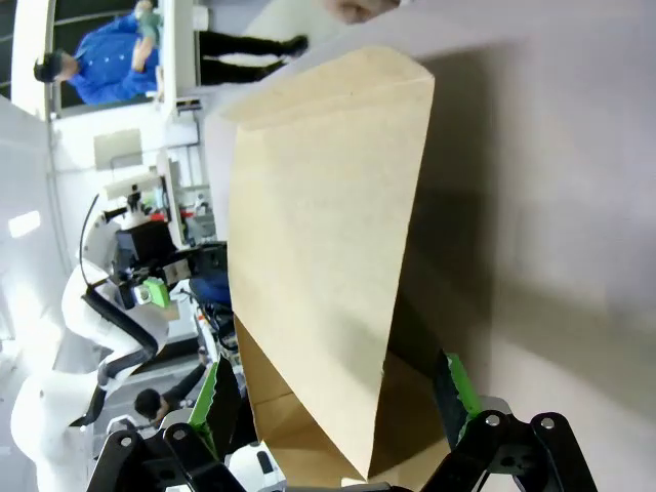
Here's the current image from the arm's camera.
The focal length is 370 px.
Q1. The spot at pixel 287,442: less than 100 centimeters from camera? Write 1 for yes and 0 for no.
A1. 1

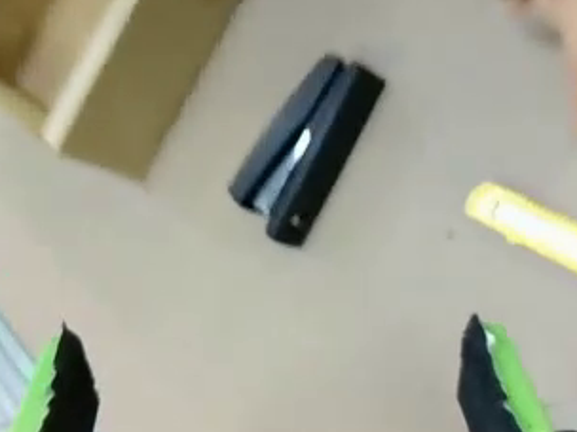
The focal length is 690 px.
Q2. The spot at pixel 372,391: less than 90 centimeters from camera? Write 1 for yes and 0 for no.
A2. 1

